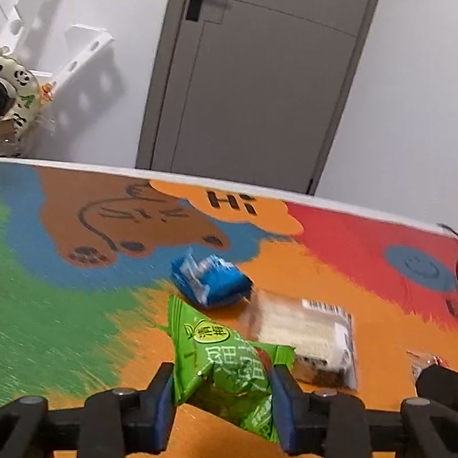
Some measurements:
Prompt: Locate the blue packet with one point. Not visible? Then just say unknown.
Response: [213, 281]

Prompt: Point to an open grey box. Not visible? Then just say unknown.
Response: unknown

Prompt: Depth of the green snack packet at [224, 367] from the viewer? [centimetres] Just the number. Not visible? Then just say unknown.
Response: 14.2

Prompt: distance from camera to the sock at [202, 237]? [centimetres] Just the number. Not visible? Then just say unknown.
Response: unknown

